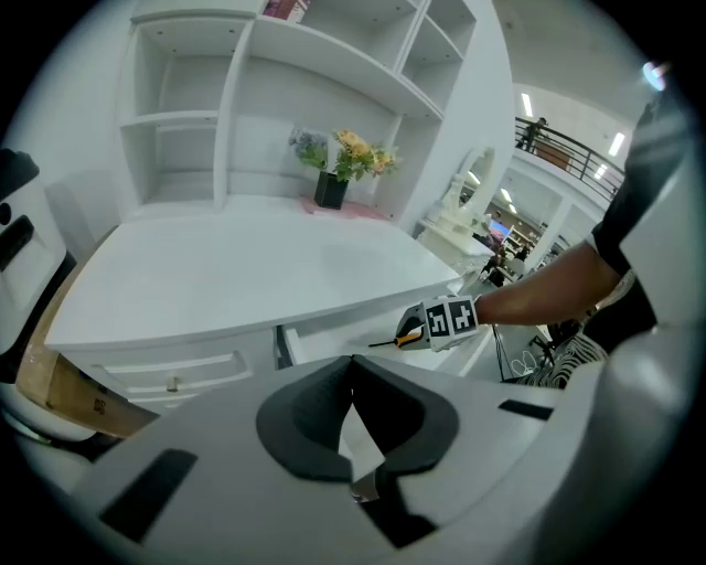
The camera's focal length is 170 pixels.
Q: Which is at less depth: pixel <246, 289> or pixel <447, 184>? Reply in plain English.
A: Should be pixel <246, 289>.
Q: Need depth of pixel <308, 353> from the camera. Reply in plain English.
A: 30.6 centimeters from the camera.
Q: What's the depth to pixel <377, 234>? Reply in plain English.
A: The depth is 57.4 centimeters.
